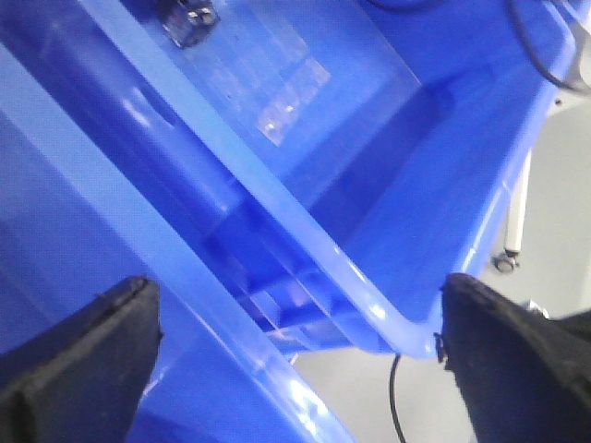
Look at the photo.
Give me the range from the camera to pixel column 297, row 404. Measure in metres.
0.165
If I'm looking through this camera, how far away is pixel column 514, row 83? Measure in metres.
0.444
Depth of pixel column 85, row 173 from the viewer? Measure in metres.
0.153
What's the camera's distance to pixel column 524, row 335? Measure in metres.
0.082
